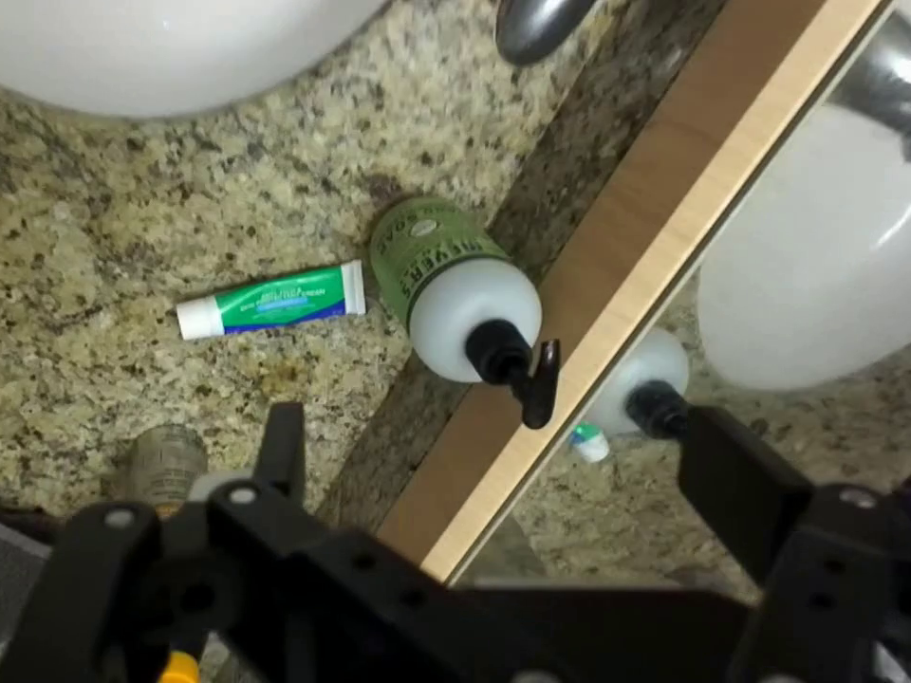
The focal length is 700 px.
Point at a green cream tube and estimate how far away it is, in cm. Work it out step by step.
Position in the image: (315, 295)
Edges: (176, 314), (362, 286)
Size in the image = √((362 − 176)² + (314 − 286)²) = 188 px
True size ≈ 11.6 cm
Distance from the camera = focal length × true size ÷ size in the image = 700 × 11.6 ÷ 188 = 43.2 cm
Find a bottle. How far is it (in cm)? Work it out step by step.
Position in the image: (463, 300)
Edges: (420, 358), (519, 270)
Size in the image = √((519 − 420)² + (358 − 270)²) = 132 px
True size ≈ 6.3 cm
Distance from the camera = focal length × true size ÷ size in the image = 700 × 6.3 ÷ 132 = 33.4 cm
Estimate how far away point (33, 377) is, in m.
0.432
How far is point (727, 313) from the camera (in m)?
0.528
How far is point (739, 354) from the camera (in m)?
0.552
